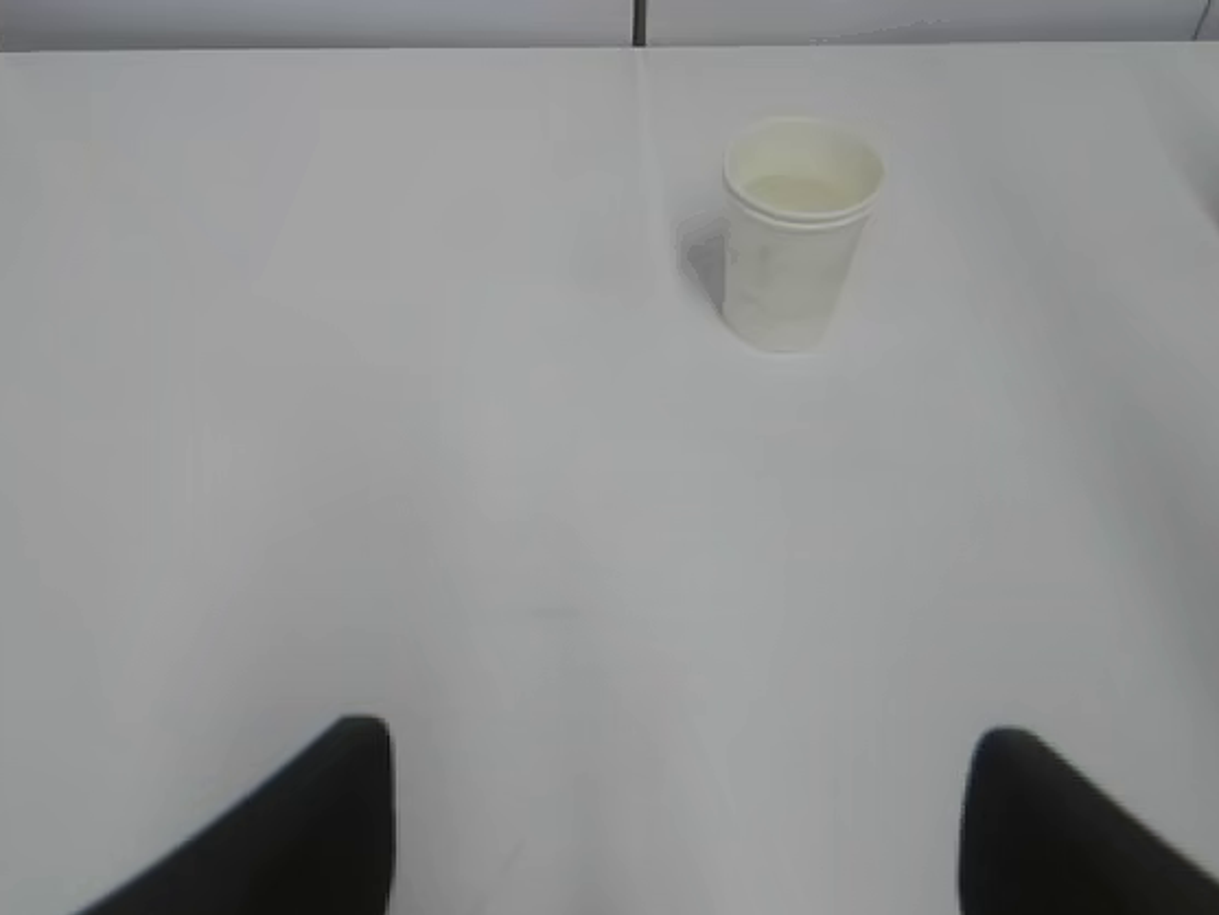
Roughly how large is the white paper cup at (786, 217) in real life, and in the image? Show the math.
Physical span ≈ 10.1 cm
Endpoints: (740, 338), (823, 121)
Span in the image = √((823 - 740)² + (338 - 121)²) = 232 px
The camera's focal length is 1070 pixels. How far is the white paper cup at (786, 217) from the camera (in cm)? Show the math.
Distance = focal length × physical span / span in the image = 1070 × 10.1 / 232 = 46.6 cm
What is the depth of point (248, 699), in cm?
37.2
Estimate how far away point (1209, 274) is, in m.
0.550
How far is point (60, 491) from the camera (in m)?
0.425
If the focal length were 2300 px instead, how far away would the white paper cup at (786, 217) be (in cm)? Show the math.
Distance = focal length × physical span / span in the image = 2300 × 10.1 / 232 = 100.1 cm
